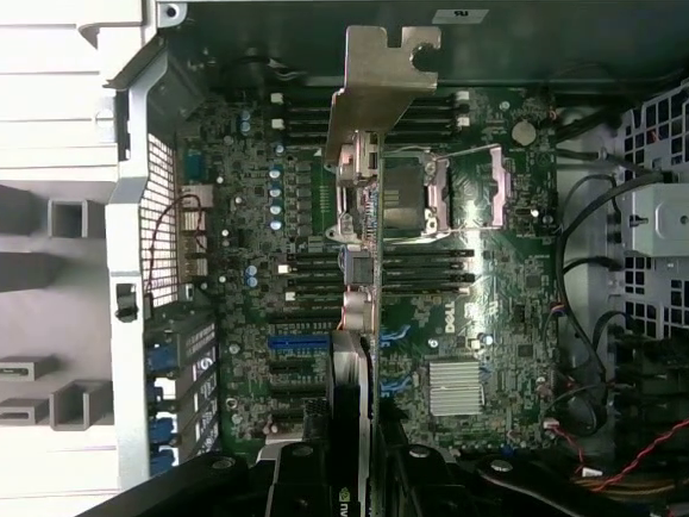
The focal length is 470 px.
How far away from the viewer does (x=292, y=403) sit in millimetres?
385

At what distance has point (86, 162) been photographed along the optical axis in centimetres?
39.5

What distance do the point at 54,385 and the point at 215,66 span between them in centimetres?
29.6

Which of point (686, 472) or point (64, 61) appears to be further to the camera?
point (64, 61)

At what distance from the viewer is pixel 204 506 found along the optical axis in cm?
8.8

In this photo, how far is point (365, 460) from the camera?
13.0cm

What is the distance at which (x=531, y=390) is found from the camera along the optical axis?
397 mm

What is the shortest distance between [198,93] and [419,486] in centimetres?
30.0

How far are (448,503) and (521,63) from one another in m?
0.350

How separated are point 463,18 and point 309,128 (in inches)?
5.71

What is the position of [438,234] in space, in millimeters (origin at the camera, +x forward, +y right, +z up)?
(389, 77, 20)

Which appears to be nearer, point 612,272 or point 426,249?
point 426,249

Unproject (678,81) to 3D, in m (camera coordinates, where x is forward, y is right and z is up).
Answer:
(0.373, 0.260, 0.138)

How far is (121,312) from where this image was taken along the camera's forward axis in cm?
22.6

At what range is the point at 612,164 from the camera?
0.414 meters

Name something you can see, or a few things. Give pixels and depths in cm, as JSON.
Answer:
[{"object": "gpu", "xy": [352, 375], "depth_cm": 13.6}, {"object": "finned silver heatsink", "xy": [453, 385], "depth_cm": 38.9}]

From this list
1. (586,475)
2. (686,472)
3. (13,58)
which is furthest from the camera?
(13,58)

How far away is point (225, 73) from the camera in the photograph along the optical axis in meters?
0.340
